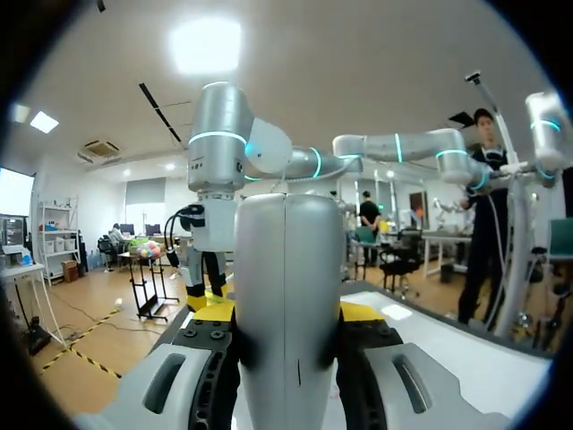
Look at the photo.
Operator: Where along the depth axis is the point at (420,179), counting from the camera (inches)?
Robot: 161.6 inches
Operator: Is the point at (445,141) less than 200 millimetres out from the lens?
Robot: No
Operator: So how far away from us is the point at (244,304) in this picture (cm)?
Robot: 7.5 centimetres
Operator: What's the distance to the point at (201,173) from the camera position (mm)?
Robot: 242 millimetres
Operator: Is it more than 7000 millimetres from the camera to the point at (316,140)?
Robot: No
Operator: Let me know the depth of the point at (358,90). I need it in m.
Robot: 1.913 metres
